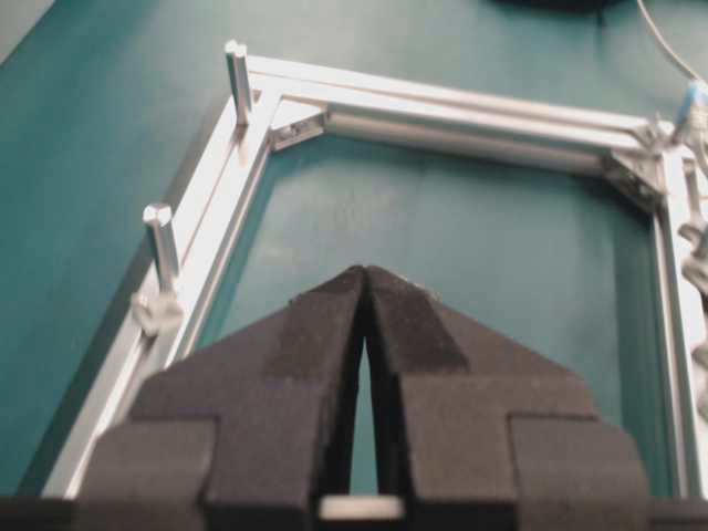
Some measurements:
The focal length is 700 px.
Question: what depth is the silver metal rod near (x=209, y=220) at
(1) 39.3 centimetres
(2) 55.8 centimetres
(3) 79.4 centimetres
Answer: (1) 39.3 centimetres

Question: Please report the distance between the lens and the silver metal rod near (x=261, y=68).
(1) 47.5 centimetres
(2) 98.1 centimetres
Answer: (1) 47.5 centimetres

